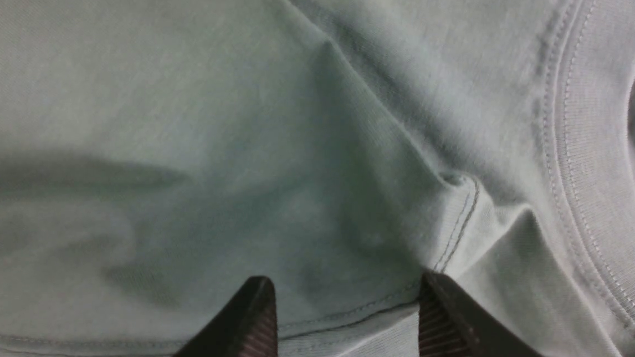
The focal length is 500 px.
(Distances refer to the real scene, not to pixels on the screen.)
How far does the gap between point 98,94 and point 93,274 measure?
2.16 inches

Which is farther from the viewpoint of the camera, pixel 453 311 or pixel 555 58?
pixel 555 58

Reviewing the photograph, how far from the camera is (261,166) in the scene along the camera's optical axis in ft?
0.50

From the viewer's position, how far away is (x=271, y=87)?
0.15m

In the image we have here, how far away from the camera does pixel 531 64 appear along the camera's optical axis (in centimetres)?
15.2

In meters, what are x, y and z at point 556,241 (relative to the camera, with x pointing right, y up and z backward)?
(0.078, -0.021, -0.162)

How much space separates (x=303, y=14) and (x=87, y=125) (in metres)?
0.07

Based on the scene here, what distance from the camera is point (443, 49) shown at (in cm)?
15.2

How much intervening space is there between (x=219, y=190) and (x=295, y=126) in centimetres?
3.1

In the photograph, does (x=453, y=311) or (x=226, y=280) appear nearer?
(x=453, y=311)

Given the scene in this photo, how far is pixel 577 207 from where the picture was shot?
161 mm

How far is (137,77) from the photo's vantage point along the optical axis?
0.15 m

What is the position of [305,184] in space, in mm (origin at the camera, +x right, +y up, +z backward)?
(-4, -2, -152)

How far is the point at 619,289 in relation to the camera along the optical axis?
165mm

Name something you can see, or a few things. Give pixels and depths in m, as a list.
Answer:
- stitched hem [350, 313]: 0.147 m
- ribbed neckband [589, 184]: 0.159 m

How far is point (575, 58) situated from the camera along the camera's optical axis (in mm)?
152

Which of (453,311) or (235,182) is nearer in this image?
(453,311)

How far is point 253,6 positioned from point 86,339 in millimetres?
113
